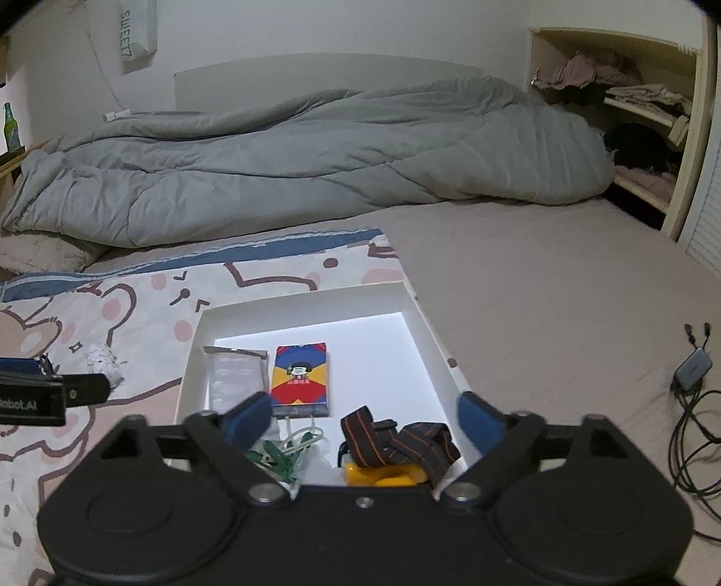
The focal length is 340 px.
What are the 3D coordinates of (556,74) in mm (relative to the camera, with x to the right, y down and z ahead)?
(741, -938, 909)

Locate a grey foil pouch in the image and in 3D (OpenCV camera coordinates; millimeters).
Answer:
(234,375), at (-148, 69, 348)

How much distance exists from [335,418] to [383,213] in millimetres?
529

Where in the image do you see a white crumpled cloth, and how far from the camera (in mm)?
[102,357], 340 mm

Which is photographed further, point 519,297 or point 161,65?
point 161,65

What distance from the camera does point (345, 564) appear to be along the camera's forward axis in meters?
0.040

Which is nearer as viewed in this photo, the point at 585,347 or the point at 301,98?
the point at 585,347

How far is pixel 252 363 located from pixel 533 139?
941 mm

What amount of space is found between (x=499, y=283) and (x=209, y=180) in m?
0.644

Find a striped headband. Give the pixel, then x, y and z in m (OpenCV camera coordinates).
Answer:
(398, 440), at (0.024, 0.099, 0.249)

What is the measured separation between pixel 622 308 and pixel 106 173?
3.864 feet

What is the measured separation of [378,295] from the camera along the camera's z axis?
445 millimetres

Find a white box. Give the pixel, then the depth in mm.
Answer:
(420, 316), 390 mm

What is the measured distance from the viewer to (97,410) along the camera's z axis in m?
0.315

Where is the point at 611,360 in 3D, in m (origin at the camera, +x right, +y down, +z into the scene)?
(0.359, 0.070, 0.397)

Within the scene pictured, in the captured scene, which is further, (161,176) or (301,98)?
(301,98)

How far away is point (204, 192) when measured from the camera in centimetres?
64.5

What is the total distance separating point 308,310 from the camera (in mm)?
435

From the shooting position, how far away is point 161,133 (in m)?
0.731

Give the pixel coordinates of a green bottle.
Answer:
[10, 126]

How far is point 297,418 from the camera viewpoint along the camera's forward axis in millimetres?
331

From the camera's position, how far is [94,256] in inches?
24.59
